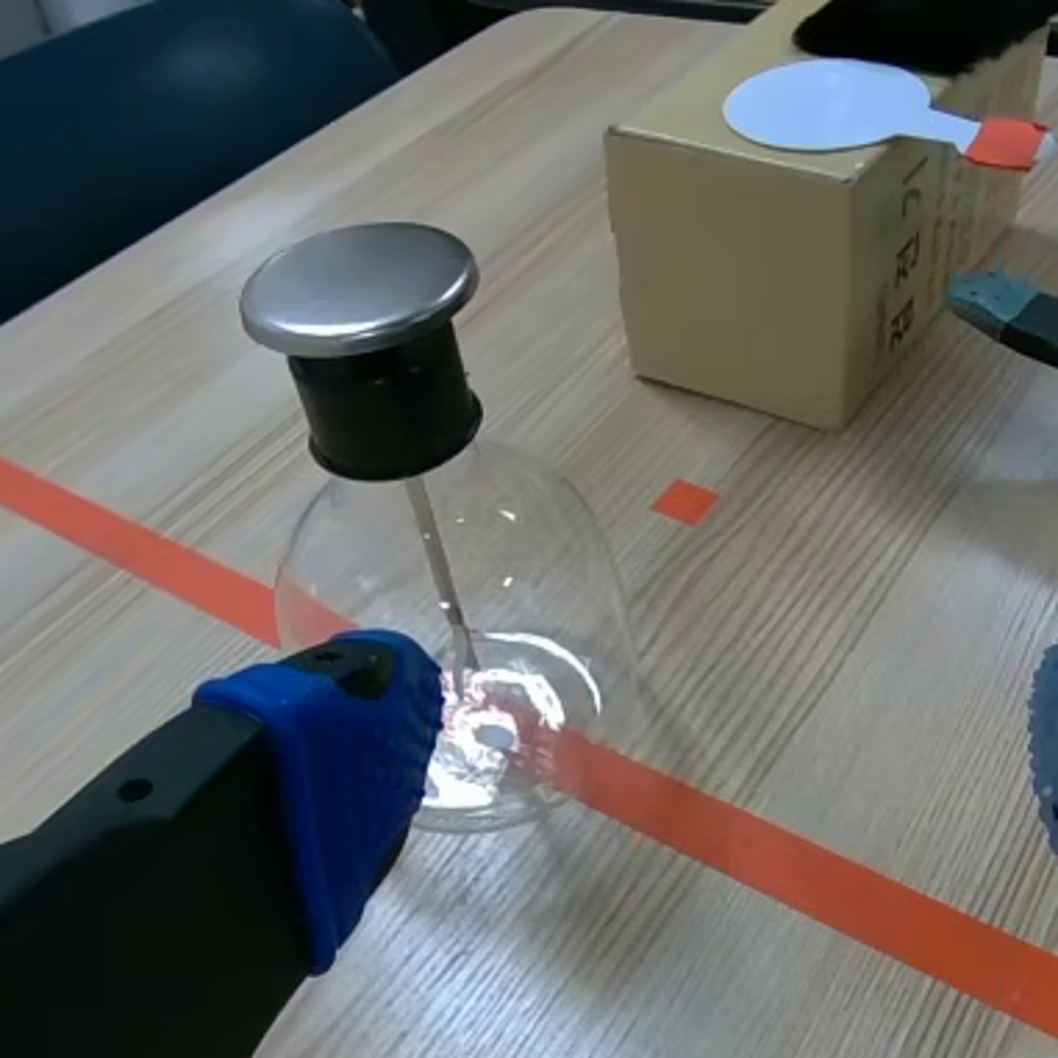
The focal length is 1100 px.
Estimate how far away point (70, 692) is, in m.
0.368
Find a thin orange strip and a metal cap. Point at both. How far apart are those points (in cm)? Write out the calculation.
Thin orange strip: pixel (953, 945), depth ≈ 27.3 cm
Metal cap: pixel (359, 290), depth ≈ 22.2 cm
Offset across the image ≈ 20.1 cm
Depth offset = 27.3 − 22.2 = 5.1 cm
Straight-line distance = √(offset across the image² + depth offset²) = √(20.1² + 5.1²) = 20.7 cm
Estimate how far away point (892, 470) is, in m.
0.395
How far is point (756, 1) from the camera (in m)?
0.710
